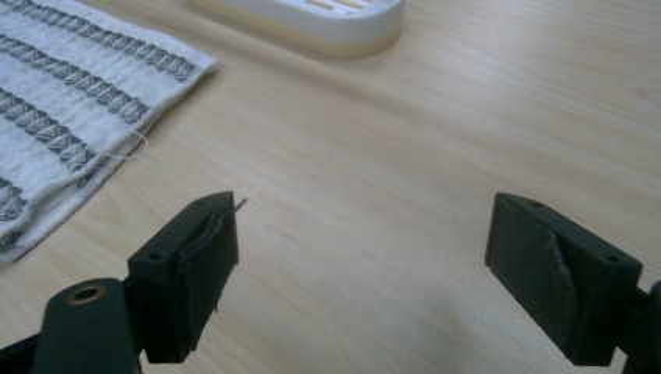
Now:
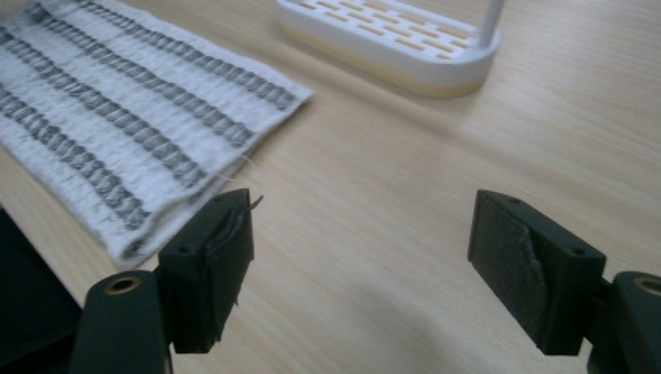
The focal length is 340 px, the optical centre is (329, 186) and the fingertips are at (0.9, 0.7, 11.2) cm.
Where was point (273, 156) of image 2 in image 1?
[174, 131]
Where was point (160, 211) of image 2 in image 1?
[40, 198]
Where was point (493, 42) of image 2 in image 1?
out of view
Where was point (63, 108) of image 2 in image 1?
out of view
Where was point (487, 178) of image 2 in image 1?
[412, 142]
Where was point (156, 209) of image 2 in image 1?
[35, 196]
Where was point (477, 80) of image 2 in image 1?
[389, 35]
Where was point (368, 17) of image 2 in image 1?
out of view
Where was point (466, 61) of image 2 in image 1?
[373, 14]
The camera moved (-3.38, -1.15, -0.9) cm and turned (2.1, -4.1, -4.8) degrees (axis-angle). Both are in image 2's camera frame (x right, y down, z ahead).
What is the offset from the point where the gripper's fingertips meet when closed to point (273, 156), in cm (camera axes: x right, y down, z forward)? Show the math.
Match in image 1: (174, 131)
Lens distortion: small
With the camera's turn undone = (174, 131) rotated by (-2.1, 4.1, 4.8) degrees = (208, 134)
Disparity in x = 208 − 273 = -65 px
Pixels from centre = 208 − 329 = -121 px
Depth = (focal length × move right − pixels from centre × move ahead) / disparity = (340 × (-3.38) − (-121) × (-0.9)) / (-65) = (-1149.2 − 108.9) / (-65) = -1258.1 / (-65) = 19.4 cm
Right of the camera = (x − centre x) × depth / focal length = (273 − 329) × 19.4 / 340 = -3.2 cm
Down from the camera = (y − centre y) × depth / focal length = (156 − 186) × 19.4 / 340 = -1.7 cm
Offset = (right, down, depth) − fingertips = (-3.2, -1.7, 19.4) − (0.9, 0.7, 11.2) = (-4.1, -2.4, 8.2) cm
Between the fingers? no
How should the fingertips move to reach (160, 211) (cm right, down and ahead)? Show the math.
Match in image 1: (40, 198)
Lens distortion: small
With the camera's turn undone = (40, 198) rotated by (-2.1, 4.1, 4.8) degrees = (79, 188)
Disparity in x = 79 − 160 = -81 px
Pixels from centre = 79 − 329 = -250 px
Depth = (focal length × move right − pixels from centre × move ahead) / disparity = (340 × (-3.38) − (-250) × (-0.9)) / (-81) = (-1149.2 − 225) / (-81) = -1374.2 / (-81) = 17.0 cm
Right of the camera = (x − centre x) × depth / focal length = (160 − 329) × 17.0 / 340 = -8.4 cm
Down from the camera = (y − centre y) × depth / focal length = (211 − 186) × 17.0 / 340 = 1.2 cm
Offset = (right, down, depth) − fingertips = (-8.4, 1.2, 17.0) − (0.9, 0.7, 11.2) = (-9.3, 0.5, 5.8) cm
Between the fingers? no
